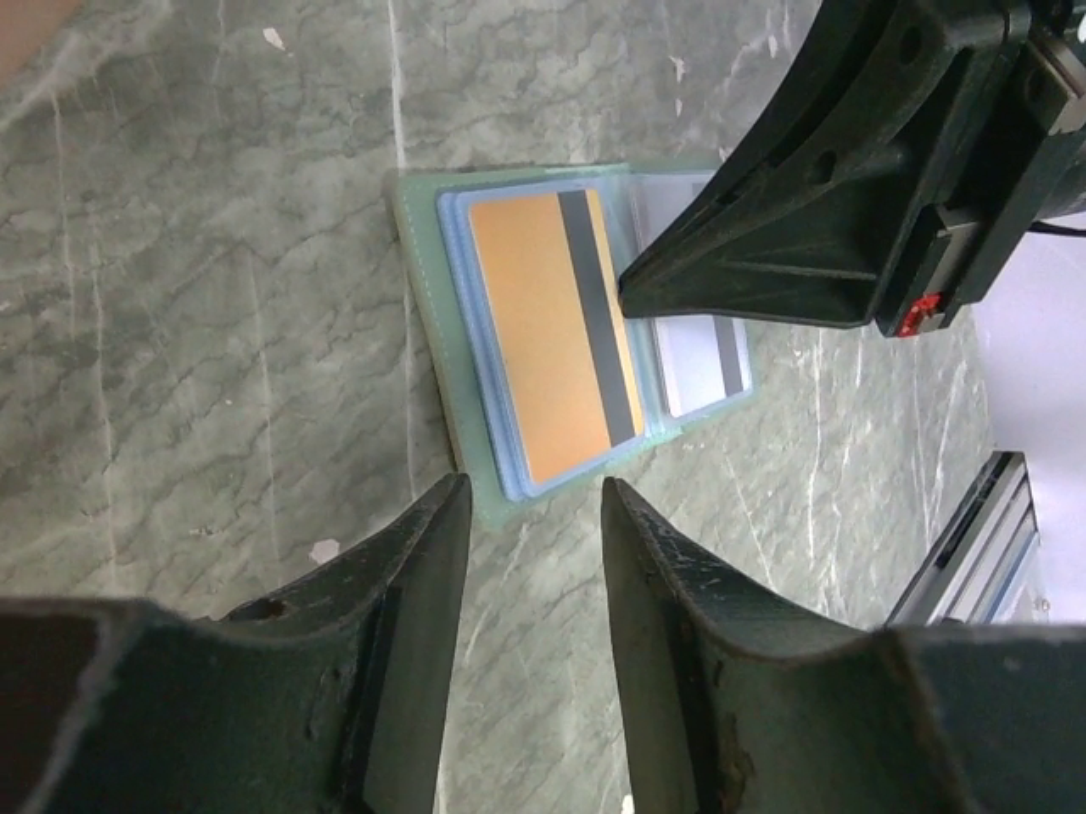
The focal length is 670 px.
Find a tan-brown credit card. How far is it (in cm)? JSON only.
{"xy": [540, 245], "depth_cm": 20.9}
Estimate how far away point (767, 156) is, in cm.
18.8
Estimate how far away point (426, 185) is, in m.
0.193
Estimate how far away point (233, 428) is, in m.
0.159
